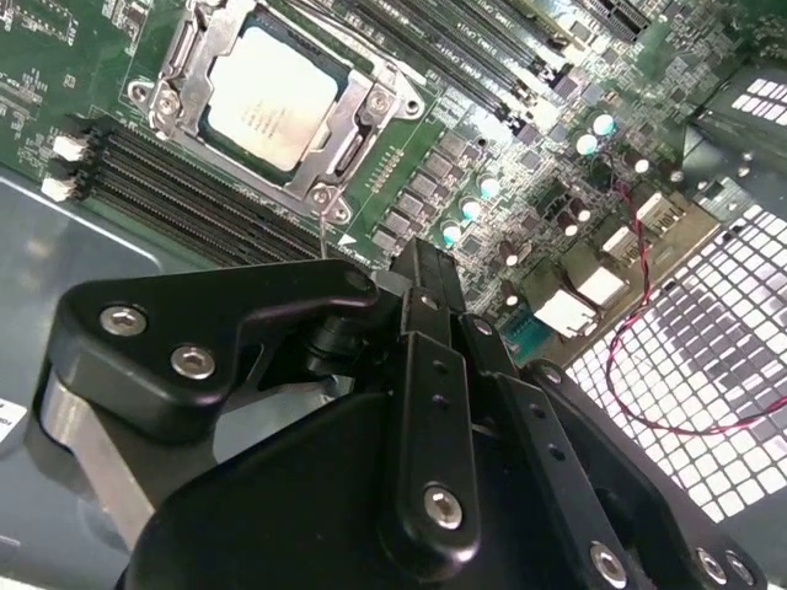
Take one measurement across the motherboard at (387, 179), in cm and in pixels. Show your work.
Real span ≈ 28.2 cm
Edge pixels: (33, 179), (683, 179)
Apparent span = 683 - 33 = 650 px
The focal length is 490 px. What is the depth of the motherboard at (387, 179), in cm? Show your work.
Distance = focal length · real span / apparent span = 490 · 28.2 / 650 = 21.3 cm
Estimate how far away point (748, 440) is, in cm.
13.8
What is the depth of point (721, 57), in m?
0.184
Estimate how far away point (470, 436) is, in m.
0.078
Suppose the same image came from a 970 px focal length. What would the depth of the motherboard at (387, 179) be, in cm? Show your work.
Distance = focal length · real span / apparent span = 970 · 28.2 / 650 = 42.1 cm
